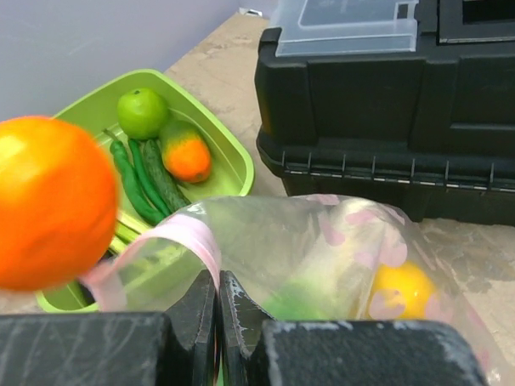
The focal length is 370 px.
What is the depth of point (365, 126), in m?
0.306
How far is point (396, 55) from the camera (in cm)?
25.9
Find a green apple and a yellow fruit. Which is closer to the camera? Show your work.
Green apple: at (142, 110), depth ≈ 55.3 cm
Yellow fruit: at (400, 290), depth ≈ 28.4 cm
Compare the depths: 28.4 < 55.3
Closer to the camera: yellow fruit
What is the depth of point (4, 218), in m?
0.139
